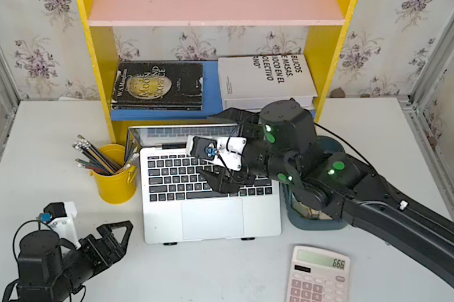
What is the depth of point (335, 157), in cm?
59.3
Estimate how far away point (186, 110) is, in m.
1.005
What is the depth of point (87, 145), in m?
0.923
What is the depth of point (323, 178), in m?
0.555
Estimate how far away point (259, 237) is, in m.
0.944
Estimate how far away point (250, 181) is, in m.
0.707
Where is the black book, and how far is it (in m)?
(178, 86), 1.036 m
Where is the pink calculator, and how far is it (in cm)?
(316, 290), 85.9 cm
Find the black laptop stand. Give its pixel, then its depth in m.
(169, 243), 0.930 m
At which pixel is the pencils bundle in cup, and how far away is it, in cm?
(92, 159), 93.8 cm
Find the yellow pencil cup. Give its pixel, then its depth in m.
(119, 187), 0.964 m
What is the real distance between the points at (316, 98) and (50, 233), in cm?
64.8
